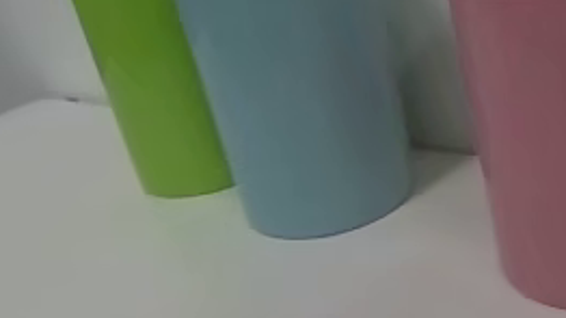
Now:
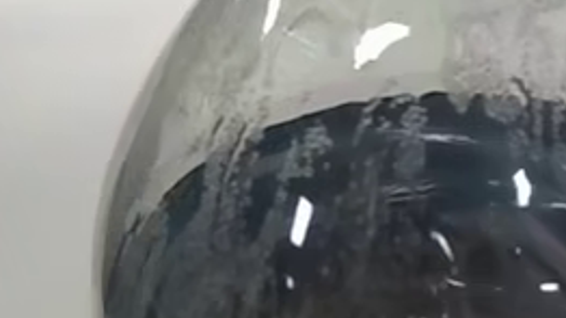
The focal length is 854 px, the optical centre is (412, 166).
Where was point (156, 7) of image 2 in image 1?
out of view
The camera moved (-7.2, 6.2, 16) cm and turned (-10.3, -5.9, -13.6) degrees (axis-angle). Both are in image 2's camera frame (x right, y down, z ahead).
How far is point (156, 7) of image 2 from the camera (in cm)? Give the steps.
Same point in image 1: out of view, so can't triangulate
Depth ≈ 43.8 cm
